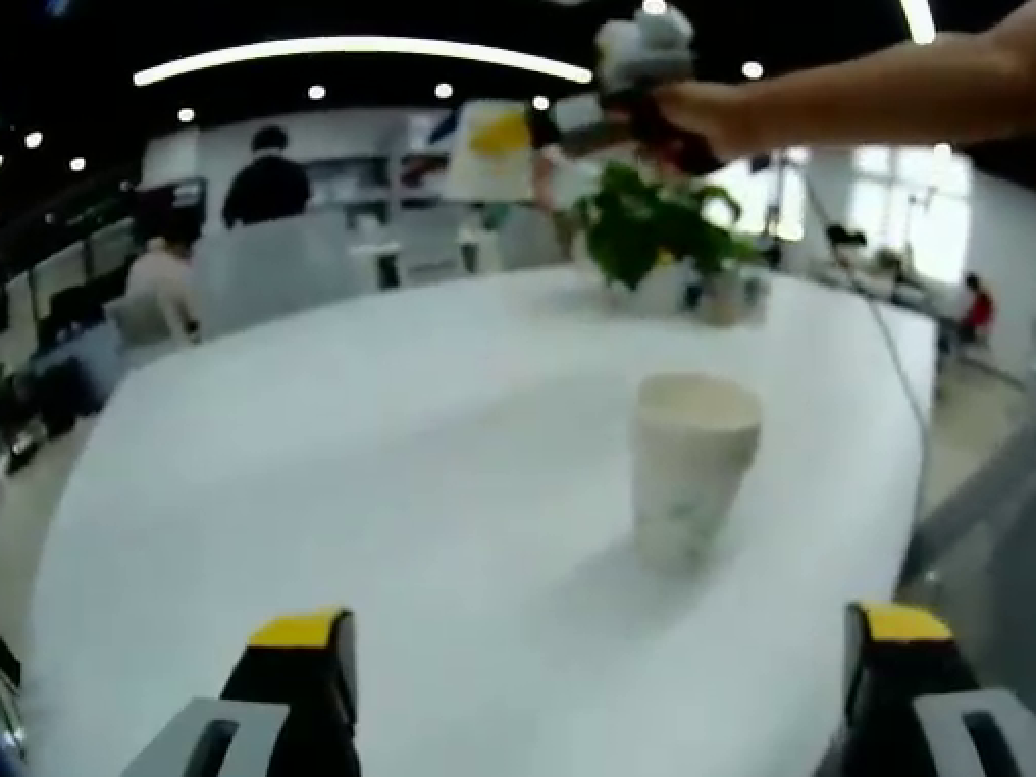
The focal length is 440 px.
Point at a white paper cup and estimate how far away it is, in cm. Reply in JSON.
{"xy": [696, 421], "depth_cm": 20.7}
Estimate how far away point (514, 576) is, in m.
0.251
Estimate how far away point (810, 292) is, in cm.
141.4
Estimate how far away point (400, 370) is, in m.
0.539
